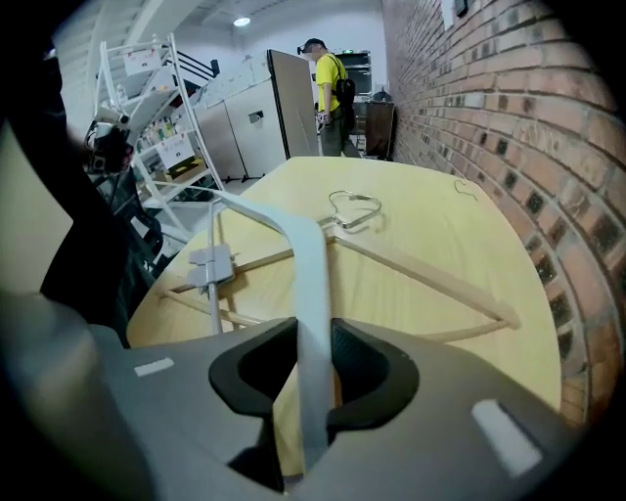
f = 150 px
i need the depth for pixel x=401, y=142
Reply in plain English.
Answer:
The distance between the camera and pixel x=401, y=142 comes out to 139 centimeters.
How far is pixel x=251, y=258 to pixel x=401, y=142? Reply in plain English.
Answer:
From pixel x=251, y=258 to pixel x=401, y=142 it is 206 centimeters.
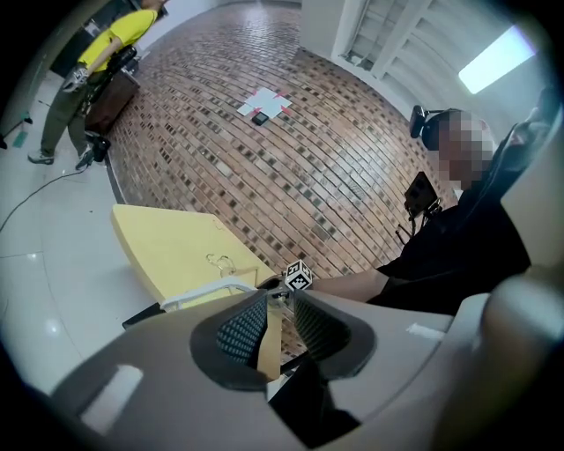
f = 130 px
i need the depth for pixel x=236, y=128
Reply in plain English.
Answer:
The distance between the camera and pixel x=236, y=128 comes out to 79 centimeters.
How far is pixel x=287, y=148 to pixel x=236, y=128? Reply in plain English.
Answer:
From pixel x=287, y=148 to pixel x=236, y=128 it is 40 centimeters.
